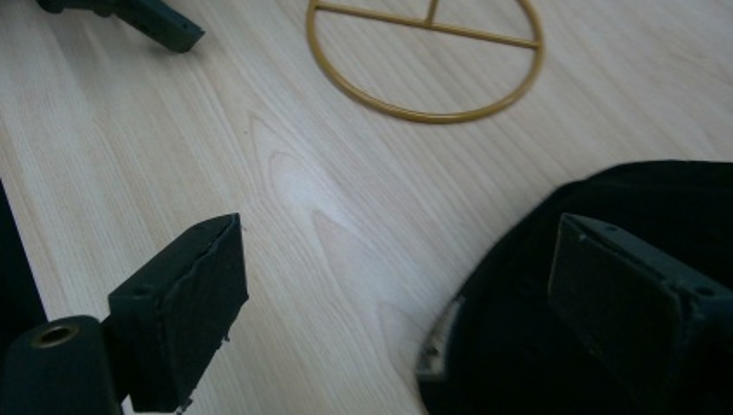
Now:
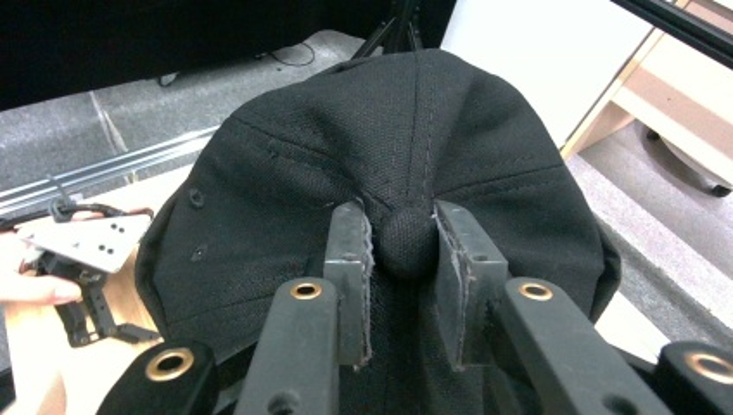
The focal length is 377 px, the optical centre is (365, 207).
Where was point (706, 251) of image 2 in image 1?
out of view
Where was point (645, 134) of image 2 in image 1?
out of view
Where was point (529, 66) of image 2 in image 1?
out of view
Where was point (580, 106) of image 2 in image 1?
out of view
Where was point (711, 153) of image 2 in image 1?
out of view
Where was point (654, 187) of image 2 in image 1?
out of view
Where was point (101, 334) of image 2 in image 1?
out of view
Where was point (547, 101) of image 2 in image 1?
out of view
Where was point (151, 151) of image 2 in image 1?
out of view
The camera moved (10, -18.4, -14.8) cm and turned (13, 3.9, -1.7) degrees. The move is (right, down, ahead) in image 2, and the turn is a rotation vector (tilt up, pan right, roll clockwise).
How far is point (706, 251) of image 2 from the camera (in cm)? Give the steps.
Same point in image 1: out of view, so can't triangulate
Depth ≈ 135.9 cm
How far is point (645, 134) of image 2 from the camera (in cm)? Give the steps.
Same point in image 1: out of view, so can't triangulate
Depth ≈ 172.6 cm
